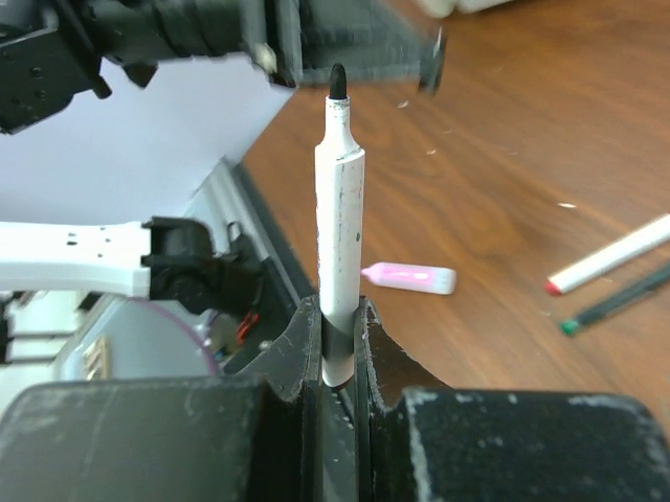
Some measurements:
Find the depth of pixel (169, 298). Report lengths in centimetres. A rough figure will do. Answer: 42 cm from the camera.
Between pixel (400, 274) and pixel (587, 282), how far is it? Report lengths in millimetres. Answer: About 152 mm apart.
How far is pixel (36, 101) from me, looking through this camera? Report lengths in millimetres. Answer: Pixel (36, 101) sits about 243 mm away.
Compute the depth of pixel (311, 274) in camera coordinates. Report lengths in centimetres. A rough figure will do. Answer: Pixel (311, 274) sits about 48 cm away.
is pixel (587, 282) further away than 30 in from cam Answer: no
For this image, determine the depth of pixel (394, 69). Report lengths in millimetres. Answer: Roughly 222 mm from the viewpoint.
